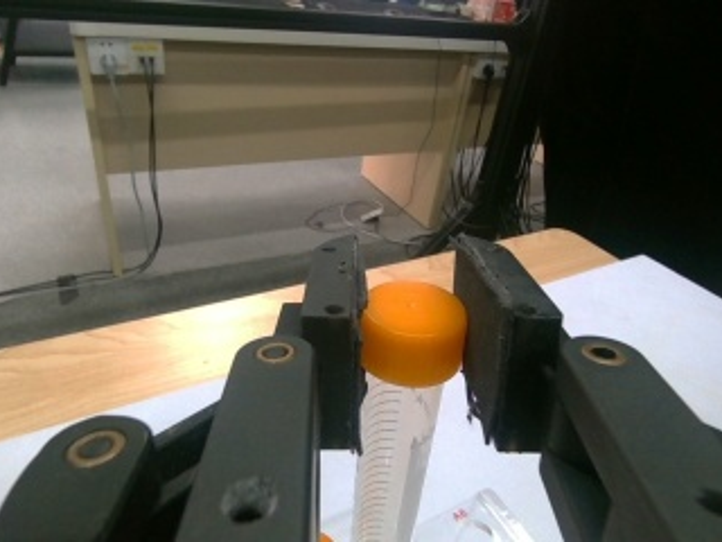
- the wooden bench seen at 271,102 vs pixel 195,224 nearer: the wooden bench seen at 271,102
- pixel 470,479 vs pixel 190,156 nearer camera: pixel 470,479
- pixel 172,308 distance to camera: 5 ft
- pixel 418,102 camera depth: 5 ft
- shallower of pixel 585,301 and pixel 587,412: pixel 587,412
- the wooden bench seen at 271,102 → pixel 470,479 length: 4 ft
